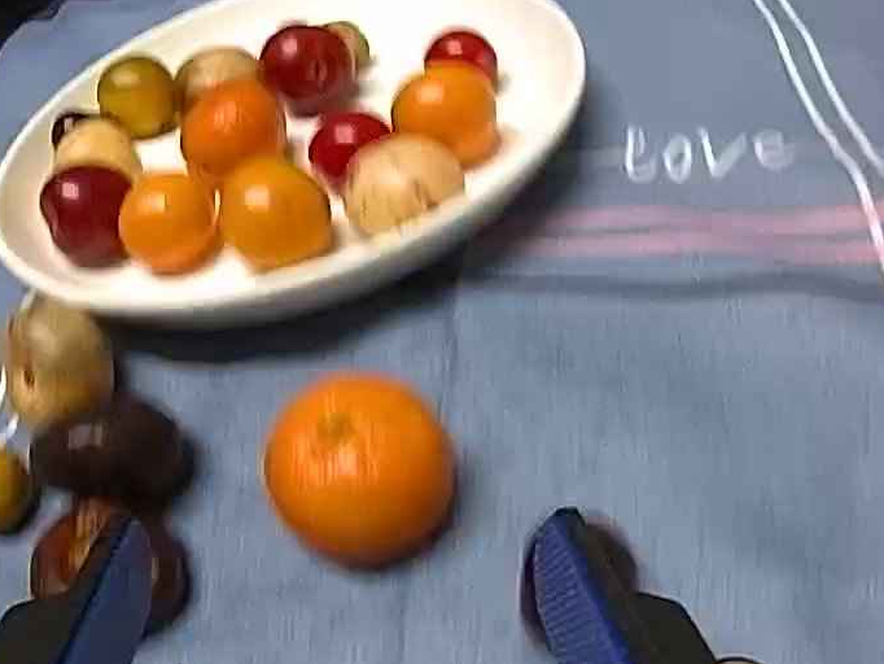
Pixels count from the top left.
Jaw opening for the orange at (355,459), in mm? 46 mm, roughly.
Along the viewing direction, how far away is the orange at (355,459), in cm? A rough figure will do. Somewhere near 18 cm.
